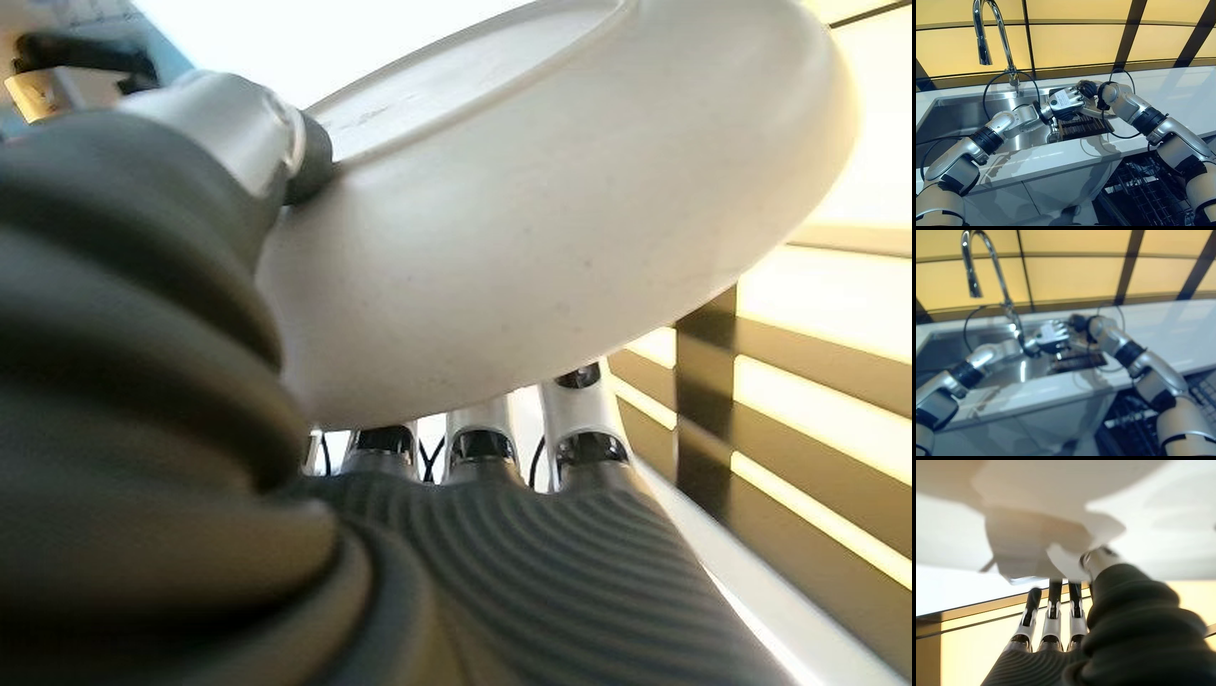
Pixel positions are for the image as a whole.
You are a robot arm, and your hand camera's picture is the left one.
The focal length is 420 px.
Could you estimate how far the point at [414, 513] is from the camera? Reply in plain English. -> The point at [414, 513] appears at a camera distance of 6.6 cm.
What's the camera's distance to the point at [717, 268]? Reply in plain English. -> Along the camera's viewing axis, the point at [717, 268] is 7.8 cm out.
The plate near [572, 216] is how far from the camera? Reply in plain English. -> From the viewpoint of this photo, the plate near [572, 216] is 7.8 cm away.
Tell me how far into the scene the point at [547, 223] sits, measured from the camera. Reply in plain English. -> The distance from the camera to the point at [547, 223] comes out to 7.9 cm.
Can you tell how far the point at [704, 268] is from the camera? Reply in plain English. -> In camera coordinates, the point at [704, 268] has a depth of 7.8 cm.
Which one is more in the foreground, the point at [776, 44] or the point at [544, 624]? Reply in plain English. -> The nearer to the camera, of the point at [776, 44] and the point at [544, 624], is the point at [544, 624].
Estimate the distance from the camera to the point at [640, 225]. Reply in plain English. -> From the viewpoint of this photo, the point at [640, 225] is 7.7 cm away.
